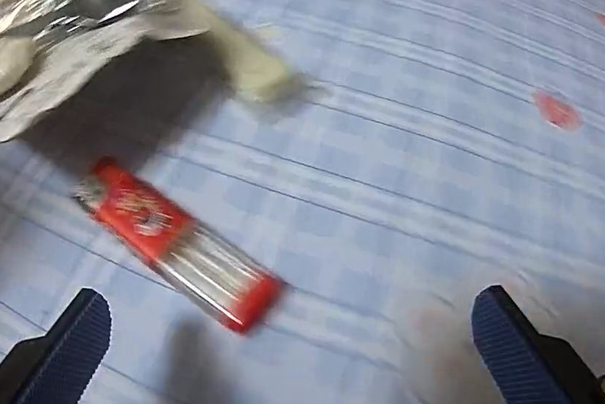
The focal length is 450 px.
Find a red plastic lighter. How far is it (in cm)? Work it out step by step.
Position in the image: (204, 265)
Opposite edges: (155, 270), (194, 218)
Span in pixels = sqrt((194 - 155)^2 + (270 - 218)^2) = 65 px
Real span: about 2.3 cm
Distance from the camera = focal length * real span / span in pixels = 450 * 2.3 / 65 = 15.9 cm
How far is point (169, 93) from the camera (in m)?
0.203
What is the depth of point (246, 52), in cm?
20.1
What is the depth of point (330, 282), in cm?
15.4
